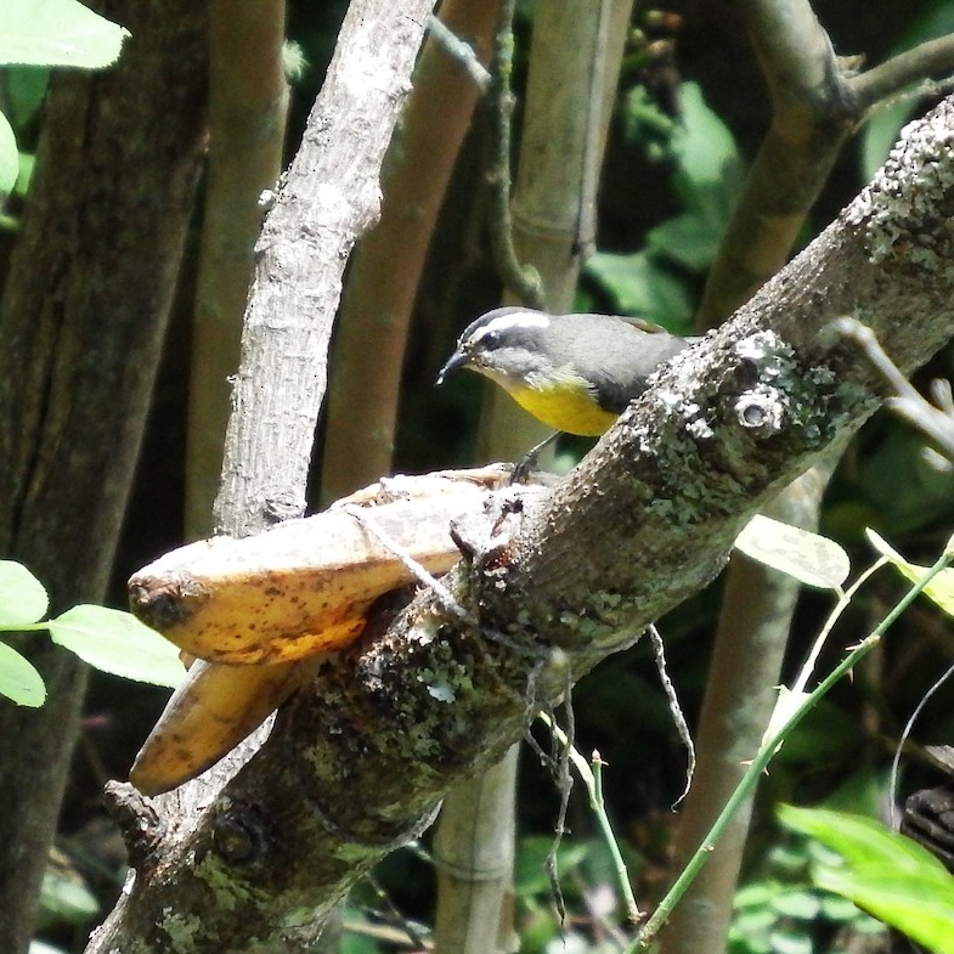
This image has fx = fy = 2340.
### how long is the thing, the ripe banana located at x=291, y=604
Approximately 15.2 centimetres.

